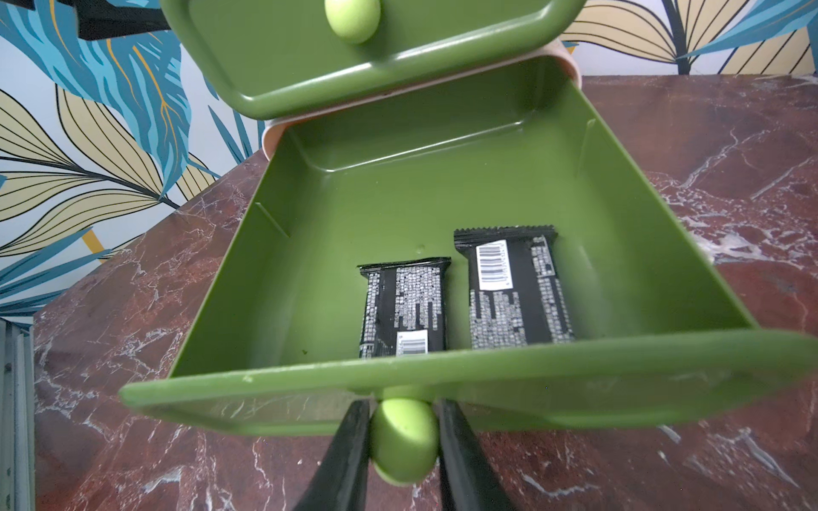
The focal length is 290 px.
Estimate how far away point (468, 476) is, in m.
0.063
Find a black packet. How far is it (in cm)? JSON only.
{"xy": [518, 314], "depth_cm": 12.5}
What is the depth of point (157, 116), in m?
0.504
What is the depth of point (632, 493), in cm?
14.5
